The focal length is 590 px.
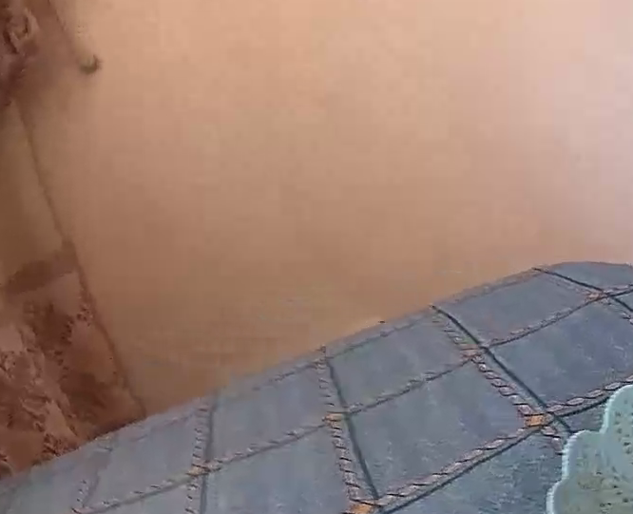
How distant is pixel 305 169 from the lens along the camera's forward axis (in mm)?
1203

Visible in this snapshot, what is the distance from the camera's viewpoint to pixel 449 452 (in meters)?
0.36

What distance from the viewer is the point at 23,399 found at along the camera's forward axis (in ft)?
2.71

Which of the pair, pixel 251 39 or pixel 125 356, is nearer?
pixel 251 39

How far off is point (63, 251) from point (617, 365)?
1095 millimetres

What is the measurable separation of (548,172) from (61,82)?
107.5 cm

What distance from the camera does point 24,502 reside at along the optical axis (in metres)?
0.52

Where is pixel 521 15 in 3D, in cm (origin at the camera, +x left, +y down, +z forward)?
(-39.9, -54.5, 114.5)

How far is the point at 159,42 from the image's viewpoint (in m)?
1.13

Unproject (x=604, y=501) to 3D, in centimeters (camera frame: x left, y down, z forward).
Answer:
(-13.0, 10.9, 22.5)

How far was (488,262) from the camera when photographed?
4.126ft

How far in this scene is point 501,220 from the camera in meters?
1.24

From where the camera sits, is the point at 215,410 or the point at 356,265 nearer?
the point at 215,410

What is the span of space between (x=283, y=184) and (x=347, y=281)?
9.81 inches

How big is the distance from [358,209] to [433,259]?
0.651 ft

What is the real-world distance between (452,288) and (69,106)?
0.93m

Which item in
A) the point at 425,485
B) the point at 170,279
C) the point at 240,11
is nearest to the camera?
the point at 425,485

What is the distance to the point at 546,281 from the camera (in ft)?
1.86

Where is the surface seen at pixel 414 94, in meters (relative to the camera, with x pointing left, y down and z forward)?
(-0.186, -0.342, 1.178)

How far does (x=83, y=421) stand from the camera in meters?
1.13

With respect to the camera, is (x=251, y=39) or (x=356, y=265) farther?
(x=356, y=265)

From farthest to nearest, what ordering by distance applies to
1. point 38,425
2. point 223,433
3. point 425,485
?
point 38,425
point 223,433
point 425,485

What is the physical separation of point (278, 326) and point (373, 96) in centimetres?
52.2
